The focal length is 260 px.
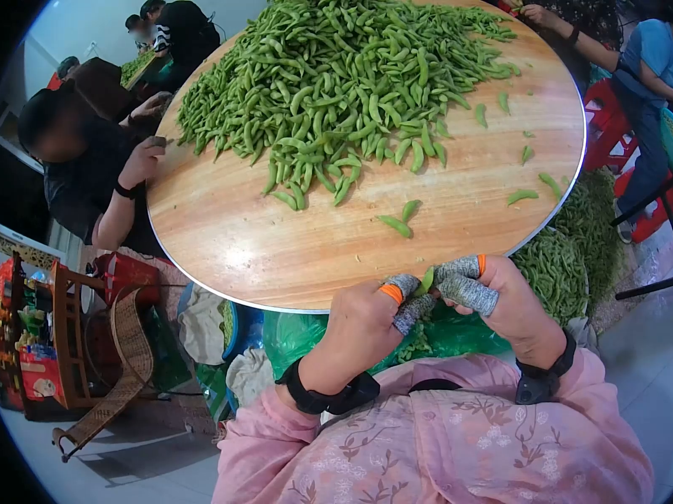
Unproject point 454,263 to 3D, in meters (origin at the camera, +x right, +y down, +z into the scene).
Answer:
(0.105, 0.011, 0.216)

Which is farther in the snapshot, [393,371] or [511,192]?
[393,371]

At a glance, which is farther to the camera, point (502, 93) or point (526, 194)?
point (502, 93)

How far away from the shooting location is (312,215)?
0.37 m

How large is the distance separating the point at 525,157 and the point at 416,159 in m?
0.17

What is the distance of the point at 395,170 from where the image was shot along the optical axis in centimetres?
34.7

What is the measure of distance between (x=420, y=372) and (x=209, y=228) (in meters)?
0.42

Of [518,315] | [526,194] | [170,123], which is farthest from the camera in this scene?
[170,123]

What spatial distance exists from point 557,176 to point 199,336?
1.38 m

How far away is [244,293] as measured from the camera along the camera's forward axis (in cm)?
36.8

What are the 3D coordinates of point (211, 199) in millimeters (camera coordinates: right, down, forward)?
(-234, -97, 438)

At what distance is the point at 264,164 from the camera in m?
0.42

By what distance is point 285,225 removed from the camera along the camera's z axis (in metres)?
0.38

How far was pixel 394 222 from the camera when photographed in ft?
1.07

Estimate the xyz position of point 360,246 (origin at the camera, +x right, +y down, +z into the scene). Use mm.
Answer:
(31, -7, 334)

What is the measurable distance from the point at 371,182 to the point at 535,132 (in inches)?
11.62

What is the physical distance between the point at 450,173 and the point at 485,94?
0.643 ft

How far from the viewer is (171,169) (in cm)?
51.0

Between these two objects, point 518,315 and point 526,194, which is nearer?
point 518,315

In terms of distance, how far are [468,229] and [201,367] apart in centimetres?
124.9

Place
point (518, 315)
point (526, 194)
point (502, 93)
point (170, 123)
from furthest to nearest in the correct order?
point (170, 123) > point (502, 93) > point (526, 194) > point (518, 315)

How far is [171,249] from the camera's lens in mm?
442

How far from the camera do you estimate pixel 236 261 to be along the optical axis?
1.258ft
